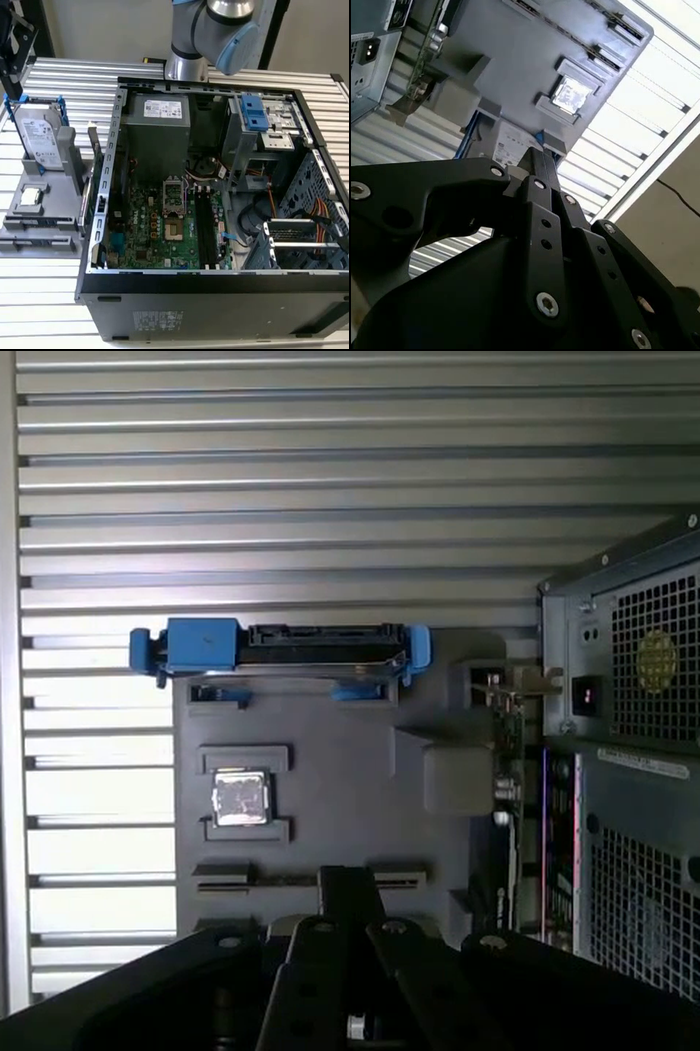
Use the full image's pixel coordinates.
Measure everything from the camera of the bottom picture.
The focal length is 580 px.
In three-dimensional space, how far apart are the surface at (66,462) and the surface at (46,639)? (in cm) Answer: 11.8 cm.
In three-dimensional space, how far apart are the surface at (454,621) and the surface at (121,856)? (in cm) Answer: 26.8 cm.
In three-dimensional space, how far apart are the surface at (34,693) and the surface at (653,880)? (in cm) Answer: 36.7 cm.
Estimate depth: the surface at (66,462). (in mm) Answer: 368 mm.
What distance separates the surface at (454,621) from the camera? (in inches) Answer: 15.2 in.
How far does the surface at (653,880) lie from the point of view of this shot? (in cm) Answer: 26.7 cm.
